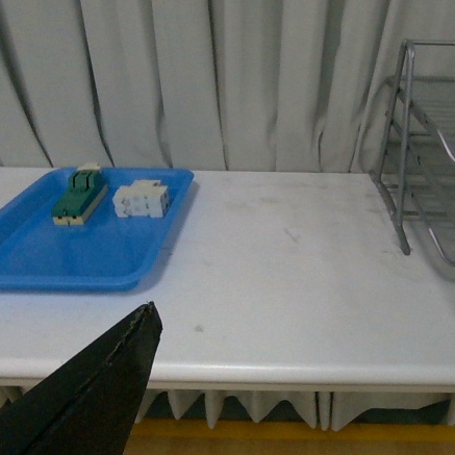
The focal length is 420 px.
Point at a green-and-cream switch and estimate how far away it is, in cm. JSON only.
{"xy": [80, 194], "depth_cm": 66.2}
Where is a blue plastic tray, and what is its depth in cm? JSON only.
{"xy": [44, 247], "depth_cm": 58.8}
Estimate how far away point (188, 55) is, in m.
0.68
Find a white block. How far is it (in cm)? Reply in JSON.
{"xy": [141, 198], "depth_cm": 64.5}
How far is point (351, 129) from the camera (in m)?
0.76
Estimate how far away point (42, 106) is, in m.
0.73
